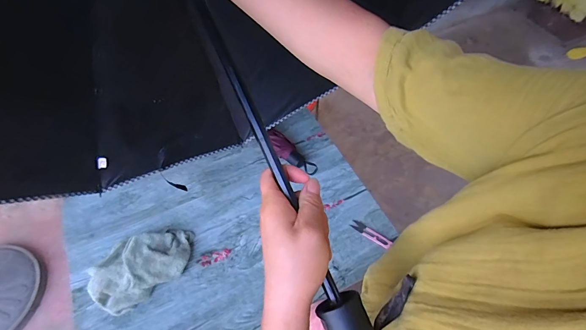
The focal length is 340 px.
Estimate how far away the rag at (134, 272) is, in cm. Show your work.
Edges: (95, 302), (191, 231)
True size ~ 25.4 cm
Apparent size = sqrt((191 - 95)**2 + (302 - 231)**2) = 119 px
Depth = focal length * true size / apparent size = 340 * 25.4 / 119 = 72.6 cm
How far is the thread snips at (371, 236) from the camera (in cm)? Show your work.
Edges: (352, 221), (392, 244)
True size ~ 10.5 cm
Apparent size = sqrt((392 - 352)**2 + (244 - 221)**2) = 46 px
Depth = focal length * true size / apparent size = 340 * 10.5 / 46 = 77.6 cm
